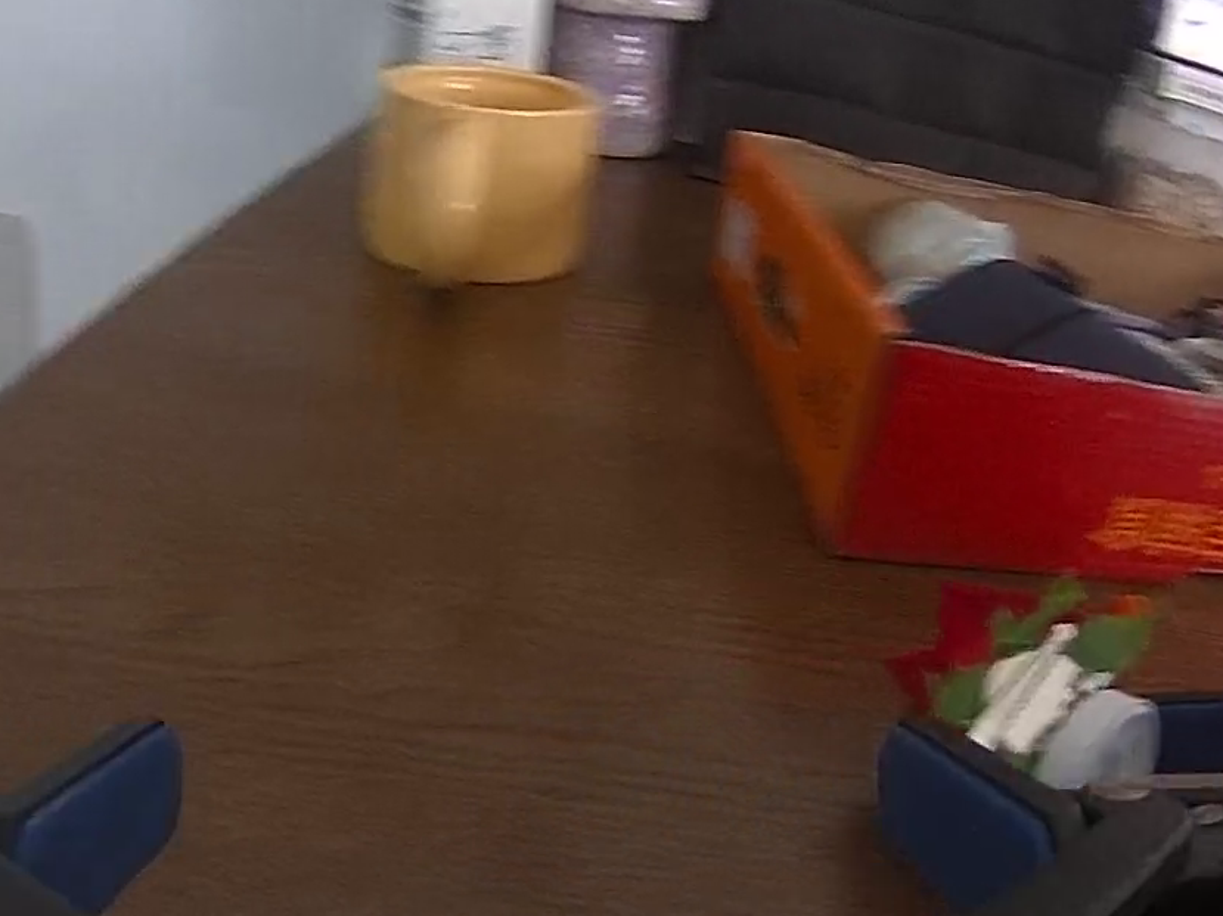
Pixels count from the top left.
Prompt: Is the yellow mug more than 40mm in width?
Response: yes

Prompt: Of the two, the cardboard box at pixel (921, 452) and the yellow mug, which is closest to the camera?
Response: the cardboard box

Prompt: Measure the straight-line distance from the yellow mug at pixel (478, 179) to the cardboard box at pixel (921, 452). (Unit: millimetres)
Response: ~197mm

